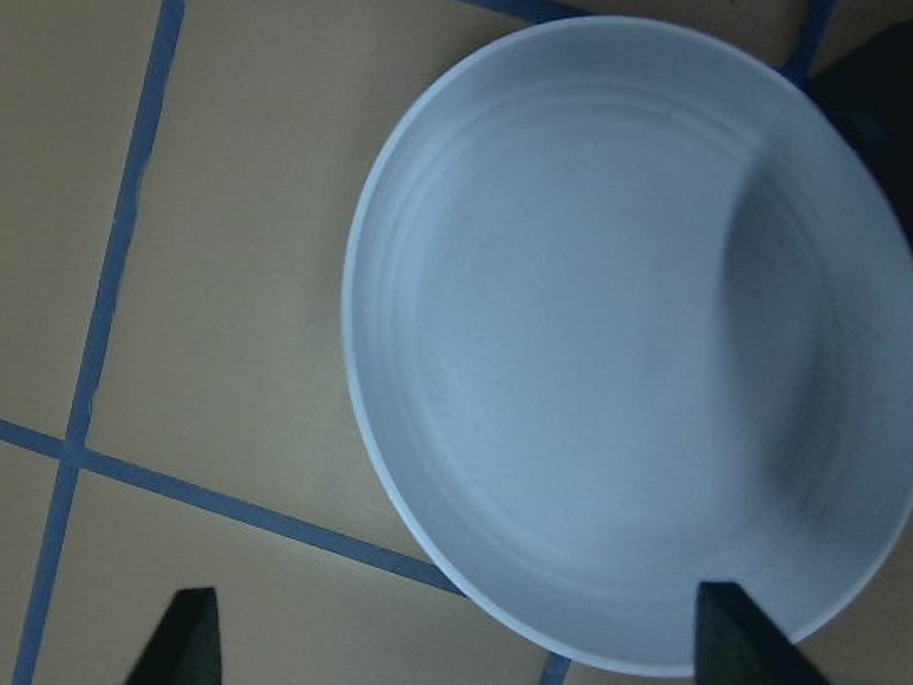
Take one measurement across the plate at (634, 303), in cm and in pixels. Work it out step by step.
Real size ≈ 20.6 cm
Edges: (632, 19), (632, 672)
Size in the image = 672 − 19 = 653 px
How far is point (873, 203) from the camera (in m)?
0.26
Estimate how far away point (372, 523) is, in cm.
33.8
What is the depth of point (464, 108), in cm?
24.8
